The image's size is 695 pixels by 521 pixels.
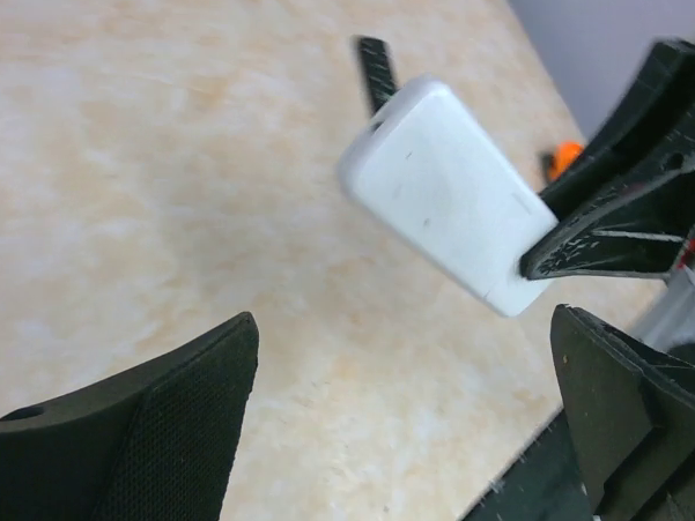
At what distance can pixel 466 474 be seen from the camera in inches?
18.35

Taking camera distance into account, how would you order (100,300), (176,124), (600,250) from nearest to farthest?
(600,250), (100,300), (176,124)

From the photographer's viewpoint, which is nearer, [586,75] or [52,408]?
[52,408]

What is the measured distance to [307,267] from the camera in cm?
45.8

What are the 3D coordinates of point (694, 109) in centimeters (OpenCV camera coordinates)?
(15.0, -6.6, 19.7)

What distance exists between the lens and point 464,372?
0.501m

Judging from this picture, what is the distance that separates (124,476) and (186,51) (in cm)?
46.1

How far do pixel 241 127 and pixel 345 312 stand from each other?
0.195 m

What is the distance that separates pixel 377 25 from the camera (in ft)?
1.967

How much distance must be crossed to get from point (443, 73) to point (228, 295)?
406mm

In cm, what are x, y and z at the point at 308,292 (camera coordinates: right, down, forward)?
(-3.3, 2.9, 45.2)

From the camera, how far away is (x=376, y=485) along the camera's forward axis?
425 millimetres

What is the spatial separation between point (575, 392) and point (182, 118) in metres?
0.410

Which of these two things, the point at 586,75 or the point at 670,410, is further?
the point at 586,75

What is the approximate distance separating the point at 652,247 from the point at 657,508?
180mm

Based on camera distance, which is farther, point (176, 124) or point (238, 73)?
point (238, 73)

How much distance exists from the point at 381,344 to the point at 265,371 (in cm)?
11.1

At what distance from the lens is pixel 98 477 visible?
3.03 inches

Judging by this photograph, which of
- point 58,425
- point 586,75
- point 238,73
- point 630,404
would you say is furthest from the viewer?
point 586,75

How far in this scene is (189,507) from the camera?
4.13 inches

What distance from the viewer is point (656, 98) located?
0.214 meters

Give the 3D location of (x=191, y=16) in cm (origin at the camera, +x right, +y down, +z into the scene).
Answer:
(-14.5, -22.9, 48.5)

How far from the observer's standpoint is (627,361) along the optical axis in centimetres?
10.2
